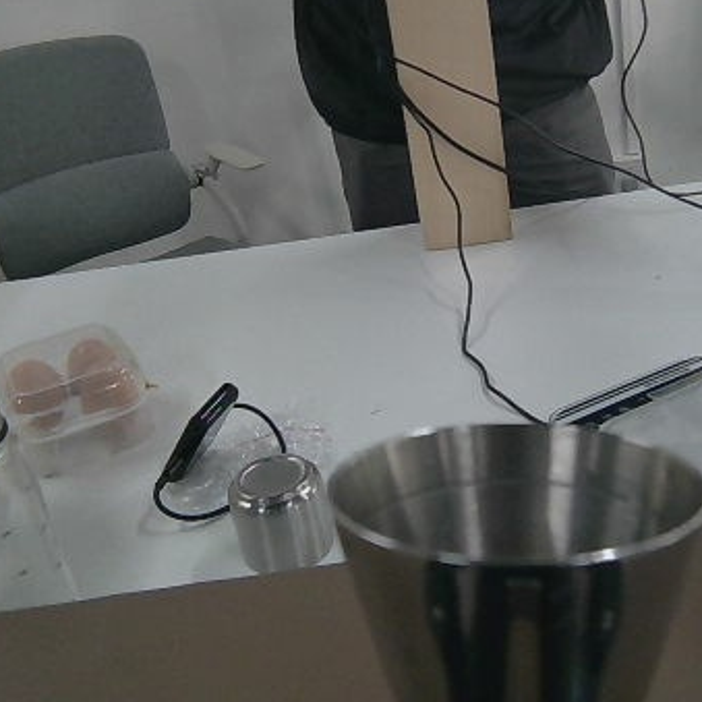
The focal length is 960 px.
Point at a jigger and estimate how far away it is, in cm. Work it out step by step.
Location: (485, 595)
Opposite edges: (365, 612), (671, 612)
Apparent size = 671 − 365 = 306 px
Physical size ≈ 6.1 cm
Distance = focal length × physical size ÷ apparent size = 960 × 6.1 ÷ 306 = 19.1 cm
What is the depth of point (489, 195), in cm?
99.2
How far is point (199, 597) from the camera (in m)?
0.418
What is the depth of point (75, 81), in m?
1.887
